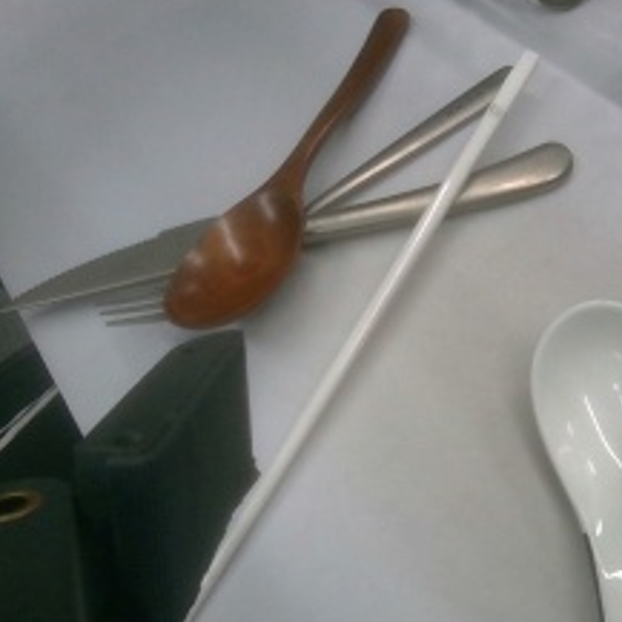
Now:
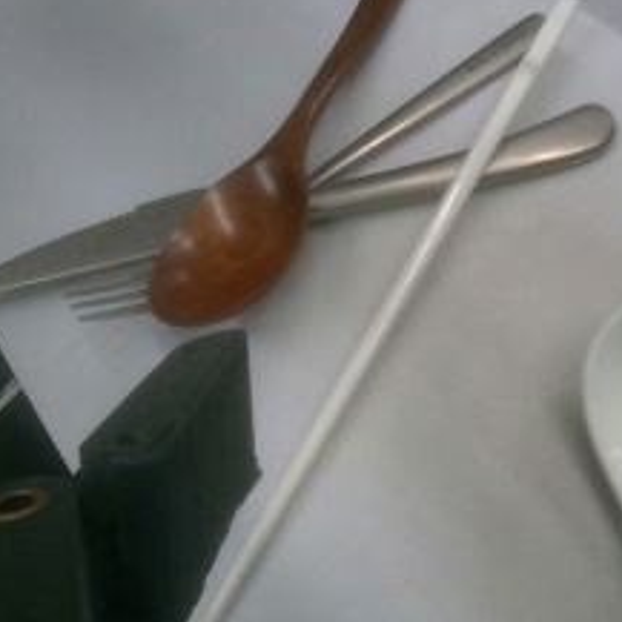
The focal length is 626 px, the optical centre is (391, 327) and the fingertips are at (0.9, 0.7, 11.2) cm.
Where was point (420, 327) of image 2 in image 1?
[396, 334]
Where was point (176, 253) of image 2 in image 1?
[189, 270]
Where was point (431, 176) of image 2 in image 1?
[410, 204]
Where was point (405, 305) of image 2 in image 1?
[384, 315]
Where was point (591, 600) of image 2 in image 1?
[533, 566]
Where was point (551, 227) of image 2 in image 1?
[514, 248]
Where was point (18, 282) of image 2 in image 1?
[58, 296]
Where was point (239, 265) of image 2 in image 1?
[242, 280]
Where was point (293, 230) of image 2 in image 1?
[289, 250]
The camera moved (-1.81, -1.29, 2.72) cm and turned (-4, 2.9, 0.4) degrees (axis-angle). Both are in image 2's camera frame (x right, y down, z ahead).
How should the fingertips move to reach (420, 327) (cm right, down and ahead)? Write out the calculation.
In image 1: (396, 334)
Lens distortion: small
Without the rotation = (396, 334) rotated by (4, -2.9, -0.4) degrees = (364, 290)
Disparity in x = 364 - 420 = -56 px
Pixels from centre = 364 - 391 = -27 px
Depth = (focal length · move right - pixels from centre · move ahead) / disparity = (626 · (-1.81) - (-27) · 2.72) / (-56) = (-1133.06 - (-73.44)) / (-56) = -1059.62 / (-56) = 18.9 cm
Right of the camera = (x - centre x) · depth / focal length = (420 - 391) · 18.9 / 626 = 0.9 cm
Down from the camera = (y - centre y) · depth / focal length = (327 - 327) · 18.9 / 626 = 0.0 cm
From the fingertips = (right, down, depth) - fingertips = (0.9, 0.0, 18.9) - (0.9, 0.7, 11.2) = (0.0, -0.7, 7.7) cm
Is that point where the fingertips would close? no
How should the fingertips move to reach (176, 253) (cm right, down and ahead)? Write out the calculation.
In image 1: (189, 270)
Lens distortion: small
Without the rotation = (189, 270) rotated by (4, -2.9, -0.4) degrees = (151, 226)
Disparity in y = 226 - 253 = -27 px
Pixels from centre = 226 - 327 = -101 px
Depth = (focal length · move down - pixels from centre · move ahead) / disparity = (626 · (-1.29) - (-101) · 2.72) / (-27) = (-807.54 - (-274.72)) / (-27) = -532.82 / (-27) = 19.7 cm
Right of the camera = (x - centre x) · depth / focal length = (176 - 391) · 19.7 / 626 = -6.8 cm
Down from the camera = (y - centre y) · depth / focal length = (253 - 327) · 19.7 / 626 = -2.3 cm
From the fingertips = (right, down, depth) - fingertips = (-6.8, -2.3, 19.7) - (0.9, 0.7, 11.2) = (-7.7, -3.0, 8.5) cm
Is that point where the fingertips would close? no
